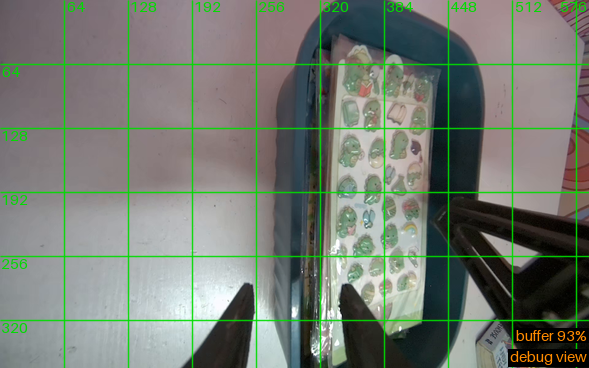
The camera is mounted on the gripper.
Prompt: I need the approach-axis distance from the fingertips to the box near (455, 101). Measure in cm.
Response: 11.9 cm

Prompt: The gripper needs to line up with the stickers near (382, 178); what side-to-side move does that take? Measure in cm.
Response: Right: 6.7 cm

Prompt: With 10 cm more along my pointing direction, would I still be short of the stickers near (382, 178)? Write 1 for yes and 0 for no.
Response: 0

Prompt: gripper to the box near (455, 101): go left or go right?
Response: Right

